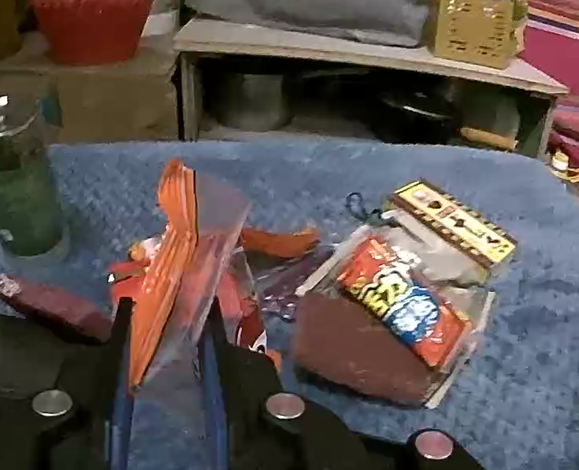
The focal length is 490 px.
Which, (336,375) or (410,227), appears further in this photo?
(410,227)

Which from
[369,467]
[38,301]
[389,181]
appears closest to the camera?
[369,467]

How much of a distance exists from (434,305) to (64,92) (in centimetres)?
65.6

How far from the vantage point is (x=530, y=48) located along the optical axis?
120.2 centimetres

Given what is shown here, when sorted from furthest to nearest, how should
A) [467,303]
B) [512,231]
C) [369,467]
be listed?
[512,231] > [467,303] > [369,467]

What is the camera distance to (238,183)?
44.6cm

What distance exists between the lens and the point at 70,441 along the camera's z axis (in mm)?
64

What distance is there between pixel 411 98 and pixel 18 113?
0.81 meters

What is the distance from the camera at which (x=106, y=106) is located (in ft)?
2.31

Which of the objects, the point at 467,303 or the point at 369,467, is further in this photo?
the point at 467,303

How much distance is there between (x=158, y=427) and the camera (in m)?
0.24

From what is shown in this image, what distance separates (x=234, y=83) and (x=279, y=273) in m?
0.66

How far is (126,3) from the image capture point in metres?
0.70

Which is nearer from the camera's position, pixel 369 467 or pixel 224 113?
pixel 369 467

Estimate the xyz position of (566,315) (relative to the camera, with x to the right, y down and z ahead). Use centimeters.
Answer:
(23.2, 6.8, 35.0)

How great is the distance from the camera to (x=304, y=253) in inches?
14.43

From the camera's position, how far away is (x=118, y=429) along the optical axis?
7.0cm

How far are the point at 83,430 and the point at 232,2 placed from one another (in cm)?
99.8

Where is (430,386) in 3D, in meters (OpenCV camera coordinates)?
(0.090, 0.092, 0.283)

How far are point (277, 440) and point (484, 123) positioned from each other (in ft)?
3.36

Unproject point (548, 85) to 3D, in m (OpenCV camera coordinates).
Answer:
(0.523, -0.266, 0.823)

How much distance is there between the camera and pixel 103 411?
0.233 feet
